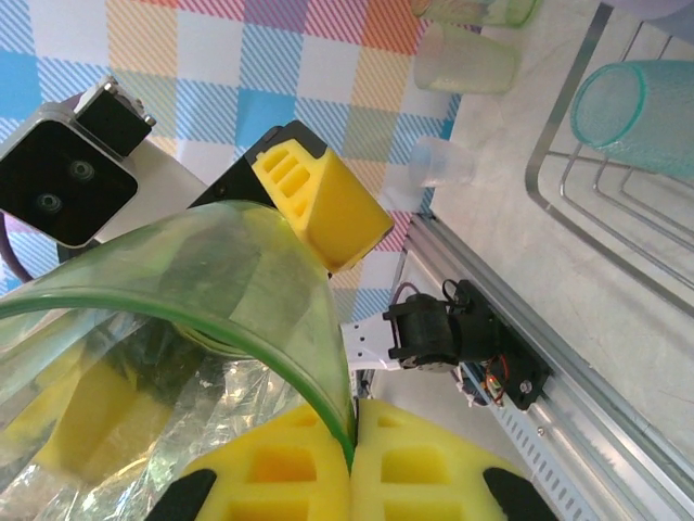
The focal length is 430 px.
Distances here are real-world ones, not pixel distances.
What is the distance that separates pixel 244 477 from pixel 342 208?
0.270ft

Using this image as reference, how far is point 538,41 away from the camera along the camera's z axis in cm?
50.7

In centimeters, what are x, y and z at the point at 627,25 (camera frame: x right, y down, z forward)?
(26.8, -22.2, 39.6)

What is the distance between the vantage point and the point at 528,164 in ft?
1.695

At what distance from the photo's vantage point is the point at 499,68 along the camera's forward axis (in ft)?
1.744

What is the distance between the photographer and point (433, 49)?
0.516 metres

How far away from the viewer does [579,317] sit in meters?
0.435

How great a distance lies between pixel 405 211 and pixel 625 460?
52.3 cm

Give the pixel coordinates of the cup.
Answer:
(217, 316)

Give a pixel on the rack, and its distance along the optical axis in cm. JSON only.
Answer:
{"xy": [564, 185], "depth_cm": 44.7}

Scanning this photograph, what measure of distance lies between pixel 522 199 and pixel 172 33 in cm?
51.4

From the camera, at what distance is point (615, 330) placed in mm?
395

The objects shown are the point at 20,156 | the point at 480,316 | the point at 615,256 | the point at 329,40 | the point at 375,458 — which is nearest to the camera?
the point at 375,458

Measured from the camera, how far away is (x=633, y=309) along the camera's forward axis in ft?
1.241

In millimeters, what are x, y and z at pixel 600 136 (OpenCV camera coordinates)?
(172, -84, 281)

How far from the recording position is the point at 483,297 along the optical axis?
0.578 meters

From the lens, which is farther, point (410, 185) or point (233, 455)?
point (410, 185)

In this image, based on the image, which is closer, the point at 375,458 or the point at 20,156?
the point at 375,458

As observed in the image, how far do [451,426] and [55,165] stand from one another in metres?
0.643
